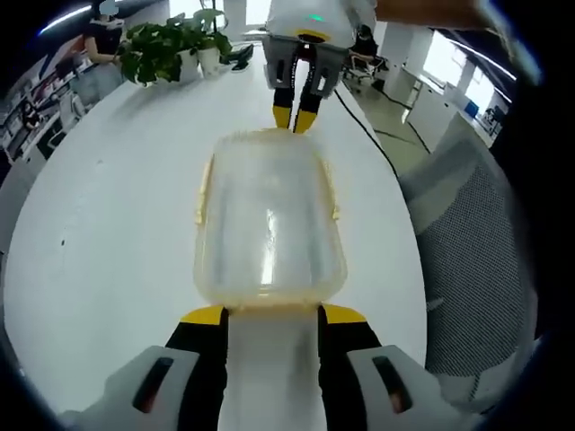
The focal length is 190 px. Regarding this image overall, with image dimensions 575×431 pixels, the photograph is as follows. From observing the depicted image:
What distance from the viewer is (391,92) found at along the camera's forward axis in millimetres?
2460

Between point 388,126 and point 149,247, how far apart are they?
2657 mm

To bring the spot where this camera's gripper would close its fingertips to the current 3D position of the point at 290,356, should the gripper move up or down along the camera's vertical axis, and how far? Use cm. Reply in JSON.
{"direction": "down", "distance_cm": 8.5}

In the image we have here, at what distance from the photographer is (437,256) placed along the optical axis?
8.45 inches

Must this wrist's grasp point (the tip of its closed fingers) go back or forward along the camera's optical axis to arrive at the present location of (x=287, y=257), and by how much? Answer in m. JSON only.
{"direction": "forward", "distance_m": 0.075}

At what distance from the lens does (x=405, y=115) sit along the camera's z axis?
7.614ft

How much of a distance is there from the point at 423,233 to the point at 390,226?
3.15 inches

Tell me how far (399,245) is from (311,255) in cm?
13.1

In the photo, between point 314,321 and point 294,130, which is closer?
point 314,321

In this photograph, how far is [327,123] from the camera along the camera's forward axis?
355 millimetres

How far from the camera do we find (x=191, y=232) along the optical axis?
0.685 ft

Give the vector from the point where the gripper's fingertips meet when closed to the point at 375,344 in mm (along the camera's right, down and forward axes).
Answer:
(45, 6, -61)

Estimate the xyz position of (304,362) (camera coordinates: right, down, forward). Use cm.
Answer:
(2.2, 14.2, 14.6)

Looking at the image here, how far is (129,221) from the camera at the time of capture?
205mm

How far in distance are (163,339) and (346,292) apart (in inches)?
8.16

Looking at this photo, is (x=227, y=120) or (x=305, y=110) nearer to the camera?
(x=305, y=110)

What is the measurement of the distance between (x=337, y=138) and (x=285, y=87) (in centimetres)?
18.2

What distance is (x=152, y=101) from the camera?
401mm

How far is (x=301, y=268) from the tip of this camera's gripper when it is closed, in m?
0.074

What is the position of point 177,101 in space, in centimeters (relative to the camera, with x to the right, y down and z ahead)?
(-28.1, -31.5, 38.7)

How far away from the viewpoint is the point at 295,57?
5.91 inches

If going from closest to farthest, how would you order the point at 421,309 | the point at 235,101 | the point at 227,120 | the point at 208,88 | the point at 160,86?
the point at 421,309, the point at 227,120, the point at 235,101, the point at 208,88, the point at 160,86

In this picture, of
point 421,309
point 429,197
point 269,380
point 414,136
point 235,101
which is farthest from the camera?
point 414,136

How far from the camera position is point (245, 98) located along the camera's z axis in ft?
1.279

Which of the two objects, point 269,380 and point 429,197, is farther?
point 429,197

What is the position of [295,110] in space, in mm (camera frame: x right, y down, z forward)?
(30, -232, 368)

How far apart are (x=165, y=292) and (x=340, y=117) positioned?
0.458m
